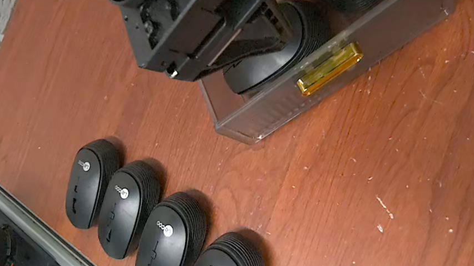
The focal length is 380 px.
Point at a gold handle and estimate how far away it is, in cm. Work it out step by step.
Pixel: (339, 63)
Opposite edges: (300, 89), (359, 48)
Apparent size = √((359 - 300)² + (89 - 48)²) = 72 px
Actual size ≈ 5.0 cm
Depth = focal length × actual size / apparent size = 380 × 5.0 / 72 = 26.4 cm
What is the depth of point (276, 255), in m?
0.317
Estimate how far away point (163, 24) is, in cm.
18.4
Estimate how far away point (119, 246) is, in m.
0.381
